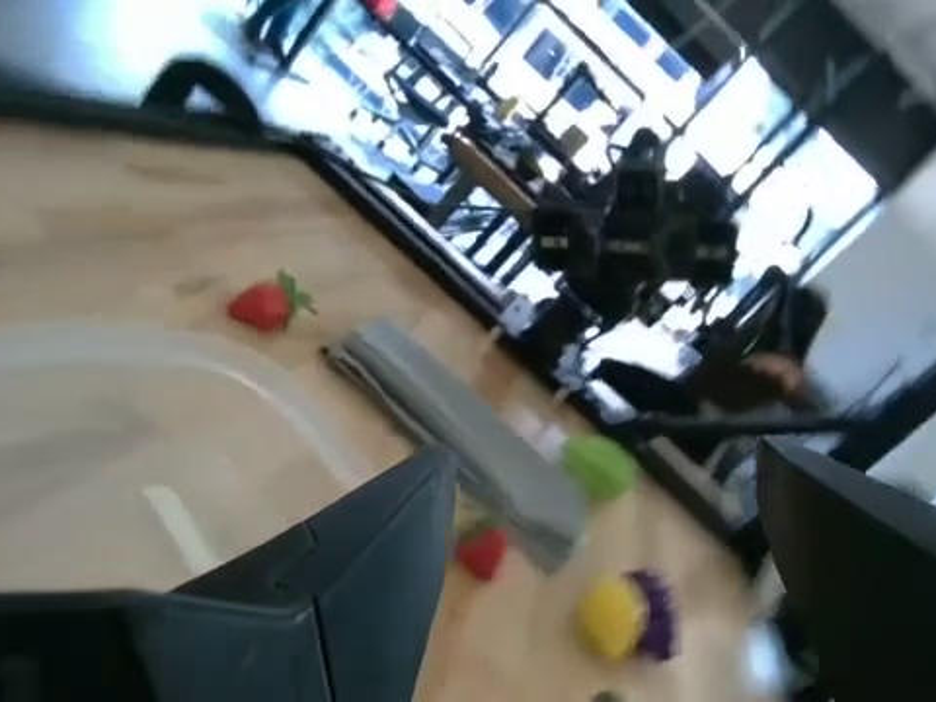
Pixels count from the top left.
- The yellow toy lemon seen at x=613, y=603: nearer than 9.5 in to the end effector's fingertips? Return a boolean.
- False
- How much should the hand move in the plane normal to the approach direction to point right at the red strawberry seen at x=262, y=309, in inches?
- 8 in left; 2 in down
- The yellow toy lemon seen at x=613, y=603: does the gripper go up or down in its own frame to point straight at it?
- Down
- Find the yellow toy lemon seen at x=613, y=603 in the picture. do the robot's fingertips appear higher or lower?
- Higher
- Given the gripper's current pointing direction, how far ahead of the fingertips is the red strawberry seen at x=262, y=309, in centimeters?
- 30 cm
